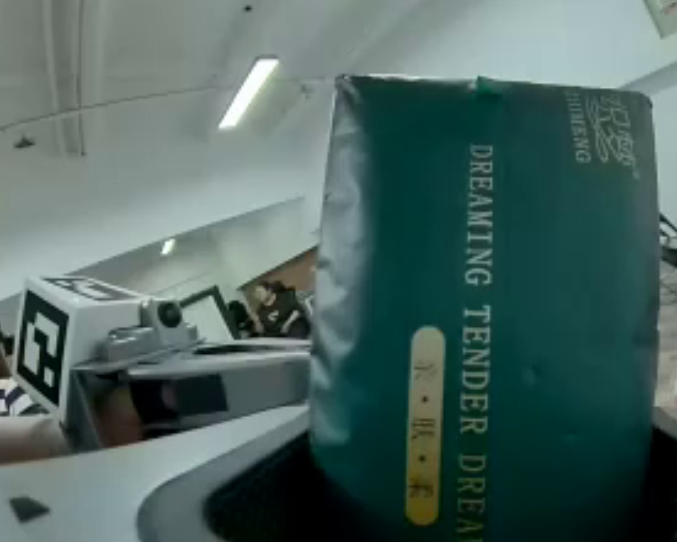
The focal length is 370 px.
**Question:** How far into the scene is the spot at pixel (259, 119), counting from the camera? Answer in a sentence.
**Answer:** The spot at pixel (259, 119) has a depth from the camera of 4.91 metres.

**Question:** Say which is nearer to the lens: the spot at pixel (550, 43) or the spot at pixel (323, 84). Answer in a sentence.
**Answer:** When the spot at pixel (550, 43) and the spot at pixel (323, 84) are compared by distance to the camera, the closer is the spot at pixel (550, 43).

**Question:** camera to the spot at pixel (454, 513) distance pls
Answer in a sentence.
**Answer:** The spot at pixel (454, 513) has a depth from the camera of 0.08 metres.

**Question:** Checking: how far is the spot at pixel (269, 1) from my camera right now? Answer in a sentence.
**Answer:** The estimated depth of the spot at pixel (269, 1) from the camera is 2.82 metres.

